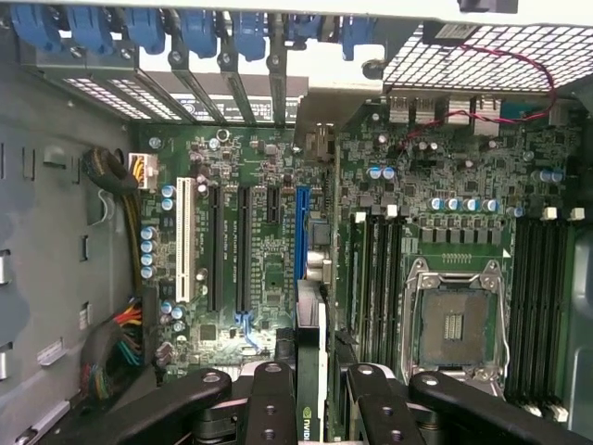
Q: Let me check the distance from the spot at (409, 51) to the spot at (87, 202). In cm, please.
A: A string stretched from the spot at (409, 51) to the spot at (87, 202) would measure 18.9 cm.
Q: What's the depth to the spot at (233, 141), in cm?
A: Seen from the camera, the spot at (233, 141) lies at a depth of 26.0 cm.
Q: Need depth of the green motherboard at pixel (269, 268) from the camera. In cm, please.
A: The distance from the camera to the green motherboard at pixel (269, 268) is 26.6 cm.
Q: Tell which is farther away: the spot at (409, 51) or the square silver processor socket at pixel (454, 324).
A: Between the spot at (409, 51) and the square silver processor socket at pixel (454, 324), the greater distance from the camera belongs to the square silver processor socket at pixel (454, 324).
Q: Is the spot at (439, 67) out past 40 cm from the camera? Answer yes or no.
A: no
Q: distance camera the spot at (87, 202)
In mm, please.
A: The spot at (87, 202) sits 206 mm from the camera.
